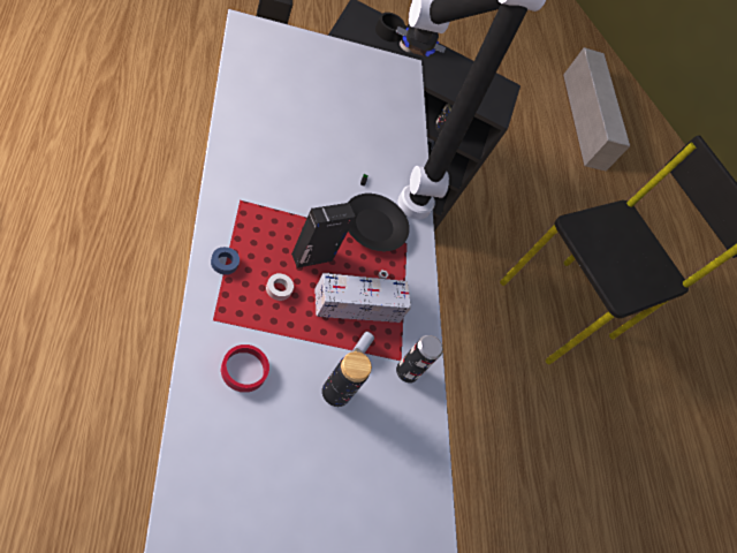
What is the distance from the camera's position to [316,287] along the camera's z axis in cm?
146.6

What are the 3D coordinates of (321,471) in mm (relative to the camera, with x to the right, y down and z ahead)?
(-88, 369, 1276)

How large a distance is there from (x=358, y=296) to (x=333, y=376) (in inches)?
8.02

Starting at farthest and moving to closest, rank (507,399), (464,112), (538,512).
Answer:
(507,399) → (538,512) → (464,112)

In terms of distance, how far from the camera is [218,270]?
55.49 inches

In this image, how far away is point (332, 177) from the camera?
1.654 metres

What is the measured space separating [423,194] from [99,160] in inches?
58.94

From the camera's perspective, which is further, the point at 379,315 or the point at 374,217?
the point at 374,217

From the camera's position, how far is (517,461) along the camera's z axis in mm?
2466

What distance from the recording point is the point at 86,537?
1901 mm

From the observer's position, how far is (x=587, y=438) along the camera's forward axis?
261.6 cm

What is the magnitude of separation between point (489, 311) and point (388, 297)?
55.73 inches

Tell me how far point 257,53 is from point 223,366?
0.911 meters

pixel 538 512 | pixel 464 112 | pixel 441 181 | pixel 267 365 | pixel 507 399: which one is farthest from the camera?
pixel 507 399

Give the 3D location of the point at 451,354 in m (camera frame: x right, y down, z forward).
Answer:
(0.323, 0.301, 2.610)

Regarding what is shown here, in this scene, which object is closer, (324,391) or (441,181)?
(324,391)

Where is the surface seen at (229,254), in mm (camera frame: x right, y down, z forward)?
(-294, -48, 1431)

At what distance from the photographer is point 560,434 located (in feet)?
8.475

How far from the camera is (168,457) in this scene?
120.0 centimetres

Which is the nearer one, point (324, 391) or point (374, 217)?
point (324, 391)

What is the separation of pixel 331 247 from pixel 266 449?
44.9 cm

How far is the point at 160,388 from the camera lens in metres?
2.180

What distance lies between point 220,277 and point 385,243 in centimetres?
39.9
